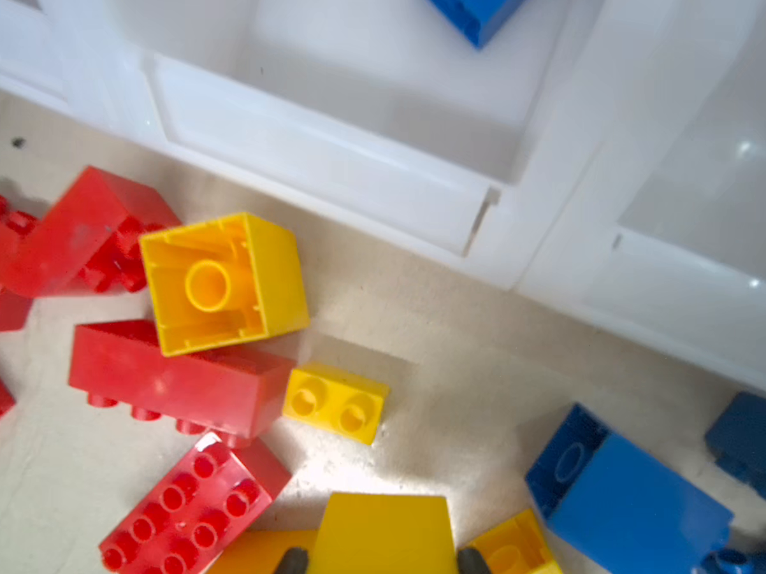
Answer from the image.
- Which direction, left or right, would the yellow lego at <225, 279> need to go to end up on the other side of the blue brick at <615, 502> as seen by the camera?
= right
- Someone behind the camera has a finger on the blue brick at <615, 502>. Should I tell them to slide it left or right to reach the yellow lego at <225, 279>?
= left
